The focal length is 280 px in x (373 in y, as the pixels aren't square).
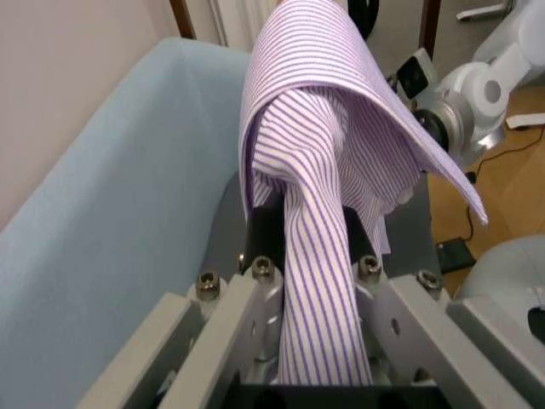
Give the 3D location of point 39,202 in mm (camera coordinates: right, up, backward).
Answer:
(-398, 5, -476)

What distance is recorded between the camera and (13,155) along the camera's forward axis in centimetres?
47.6

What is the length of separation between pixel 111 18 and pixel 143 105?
194 mm

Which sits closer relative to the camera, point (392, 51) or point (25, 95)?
point (25, 95)

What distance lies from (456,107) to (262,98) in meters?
0.38

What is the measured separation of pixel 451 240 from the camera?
3.404ft

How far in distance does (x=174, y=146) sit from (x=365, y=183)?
2.128ft

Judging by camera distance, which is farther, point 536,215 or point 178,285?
point 536,215

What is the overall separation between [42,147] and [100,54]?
0.748ft

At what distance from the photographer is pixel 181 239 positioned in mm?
744

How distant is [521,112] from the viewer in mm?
1338

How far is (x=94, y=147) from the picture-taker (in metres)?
0.56

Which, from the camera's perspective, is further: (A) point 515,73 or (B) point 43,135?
(B) point 43,135

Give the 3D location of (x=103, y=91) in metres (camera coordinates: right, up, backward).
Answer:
(-0.395, 0.204, -0.654)

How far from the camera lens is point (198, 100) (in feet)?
2.64

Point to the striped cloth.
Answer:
[333,170]

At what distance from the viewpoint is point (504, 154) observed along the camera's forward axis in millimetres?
1240

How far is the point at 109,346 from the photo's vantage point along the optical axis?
1.746 ft
